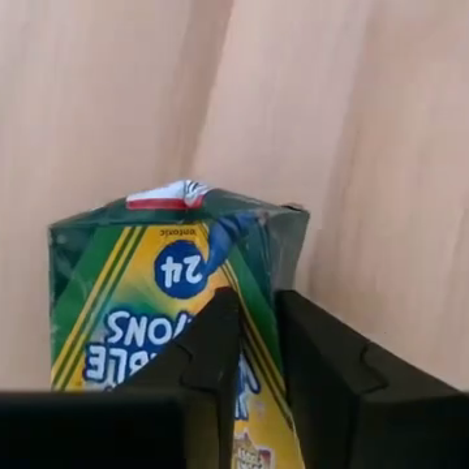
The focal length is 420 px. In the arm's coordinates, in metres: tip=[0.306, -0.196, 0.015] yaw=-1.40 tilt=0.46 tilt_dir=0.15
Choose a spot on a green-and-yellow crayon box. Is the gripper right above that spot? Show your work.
Green-and-yellow crayon box: at (172, 293)
Spot straight below the gripper: (259, 311)
Gap right in the picture ~ -0.022 m
Gap up in the picture ~ 0.005 m
Picture right, in the arm's axes = (cos(yaw), sin(yaw)) = (cos(-1.40), sin(-1.40)) = (0.170, -0.985)
Picture up, in the arm's axes = (-sin(yaw), cos(yaw)) = (0.985, 0.170)
Move = gap right * picture right + gap up * picture up = -0.022 * (0.170, -0.985) + 0.005 * (0.985, 0.170) = (0.001, 0.023) m
Target = tip + move = (0.306, -0.196) + (0.001, 0.023) = (0.307, -0.173) m
Length of the move = sqrt(0.001**2 + 0.023**2) = 0.023 m
Lined up (within 0.02 m)? 0.023 >= 0.02, so no
